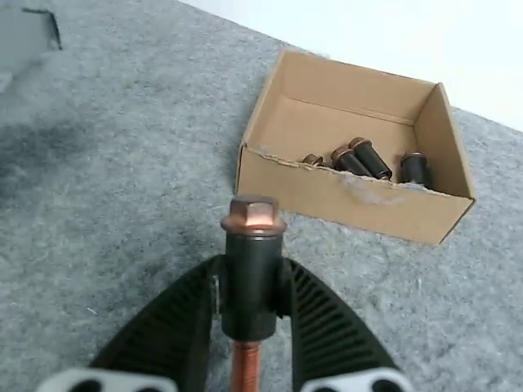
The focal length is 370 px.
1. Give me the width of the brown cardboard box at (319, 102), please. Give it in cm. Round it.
About 15 cm, judging by the image.
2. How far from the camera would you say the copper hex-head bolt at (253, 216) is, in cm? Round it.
It's 11 cm away.
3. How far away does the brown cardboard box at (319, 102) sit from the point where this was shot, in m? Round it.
Looks like 0.37 m.
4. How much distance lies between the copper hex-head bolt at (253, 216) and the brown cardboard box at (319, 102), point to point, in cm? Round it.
Around 28 cm.
